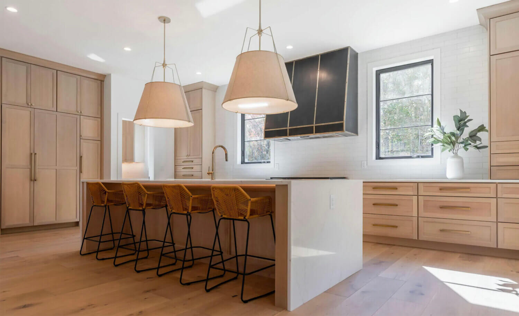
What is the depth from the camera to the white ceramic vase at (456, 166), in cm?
391.4
